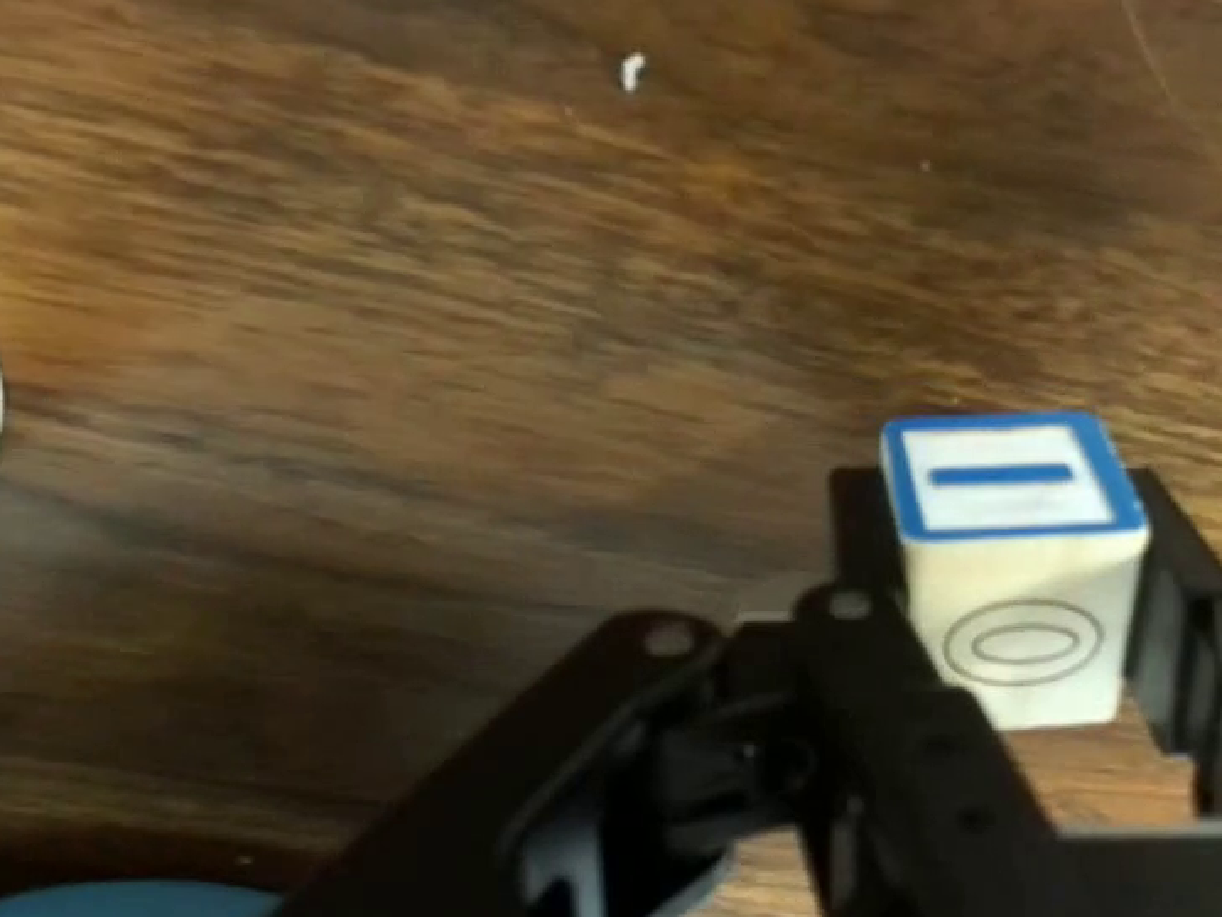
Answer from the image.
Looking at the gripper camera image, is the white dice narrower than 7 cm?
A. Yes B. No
A
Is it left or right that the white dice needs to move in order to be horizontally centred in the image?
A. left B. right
A
